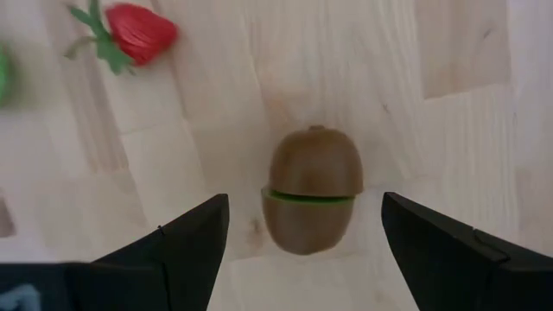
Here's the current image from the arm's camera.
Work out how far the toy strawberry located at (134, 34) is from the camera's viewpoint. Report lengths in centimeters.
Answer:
I'd estimate 13.8 cm.
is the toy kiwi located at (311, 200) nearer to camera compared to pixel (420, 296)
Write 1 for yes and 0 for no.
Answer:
0
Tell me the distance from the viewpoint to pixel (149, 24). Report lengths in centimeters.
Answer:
That's 14.3 cm.
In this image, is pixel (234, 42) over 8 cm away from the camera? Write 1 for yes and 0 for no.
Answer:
1
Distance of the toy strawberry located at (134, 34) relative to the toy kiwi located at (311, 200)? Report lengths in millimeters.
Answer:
It's about 120 mm.
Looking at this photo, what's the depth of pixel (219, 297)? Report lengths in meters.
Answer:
Maybe 0.193 m.
